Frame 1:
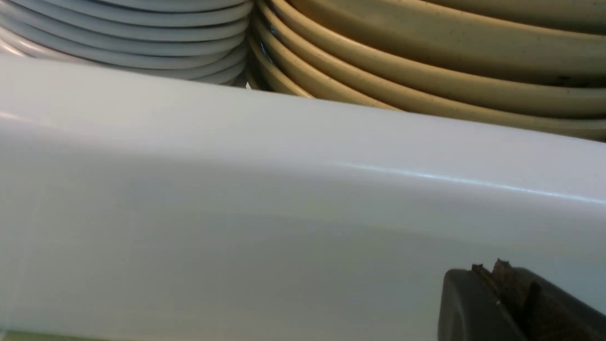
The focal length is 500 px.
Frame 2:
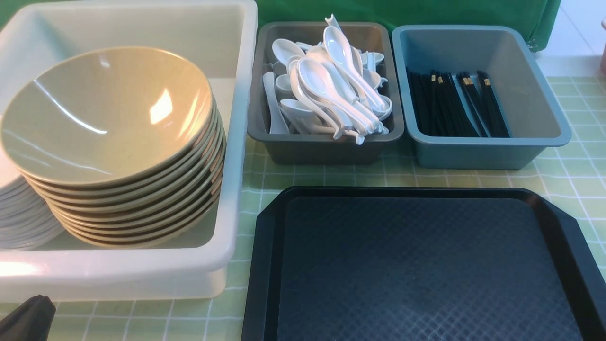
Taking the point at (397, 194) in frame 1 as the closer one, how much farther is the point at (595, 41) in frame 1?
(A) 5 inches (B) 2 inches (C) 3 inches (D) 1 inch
B
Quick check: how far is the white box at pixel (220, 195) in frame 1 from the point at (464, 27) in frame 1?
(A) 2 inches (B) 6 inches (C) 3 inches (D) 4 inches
D
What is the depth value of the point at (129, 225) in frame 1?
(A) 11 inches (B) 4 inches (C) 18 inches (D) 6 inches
D
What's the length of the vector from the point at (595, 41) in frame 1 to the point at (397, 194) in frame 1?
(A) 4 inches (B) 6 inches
A
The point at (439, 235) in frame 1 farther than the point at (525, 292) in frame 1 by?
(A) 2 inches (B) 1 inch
A
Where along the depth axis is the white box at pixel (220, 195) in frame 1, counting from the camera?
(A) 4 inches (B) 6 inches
B
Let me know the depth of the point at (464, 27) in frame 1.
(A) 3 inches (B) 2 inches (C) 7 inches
C
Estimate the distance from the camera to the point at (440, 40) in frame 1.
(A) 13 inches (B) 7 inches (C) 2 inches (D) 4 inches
B
